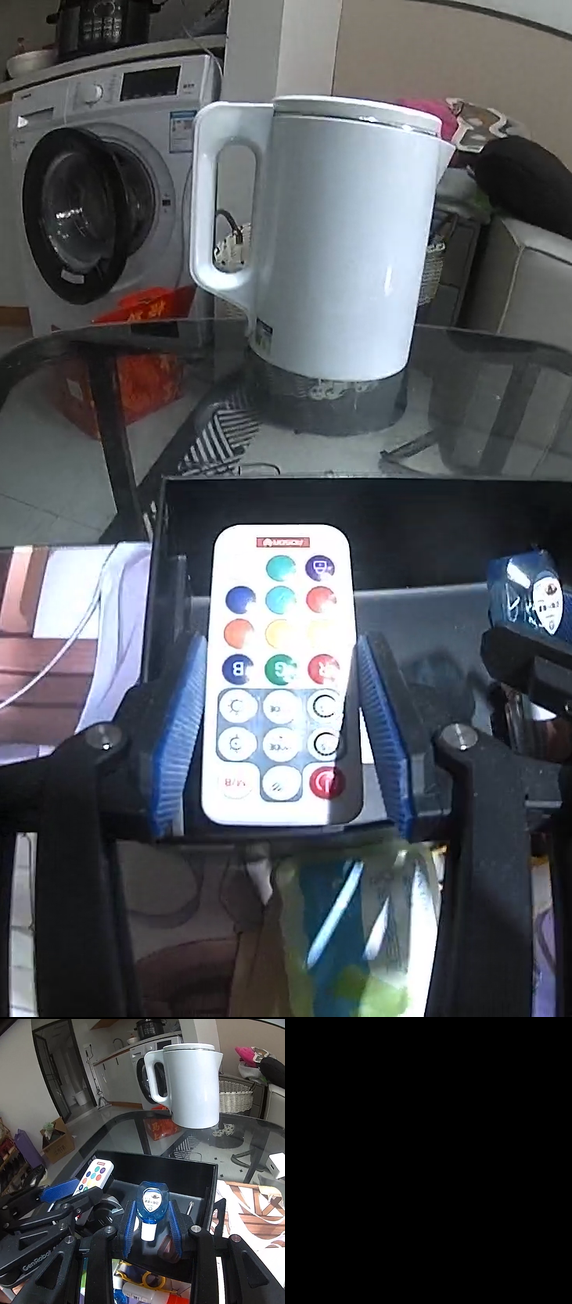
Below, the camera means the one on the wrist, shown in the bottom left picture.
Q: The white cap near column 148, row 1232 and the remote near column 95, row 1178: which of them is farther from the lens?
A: The remote
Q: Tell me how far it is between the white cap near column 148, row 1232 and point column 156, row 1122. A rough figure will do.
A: 14 inches
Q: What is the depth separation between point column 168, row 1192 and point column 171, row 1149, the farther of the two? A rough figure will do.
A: 7 inches
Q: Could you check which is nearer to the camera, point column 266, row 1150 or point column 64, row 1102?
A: Point column 266, row 1150
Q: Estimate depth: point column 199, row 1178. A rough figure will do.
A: 6 inches
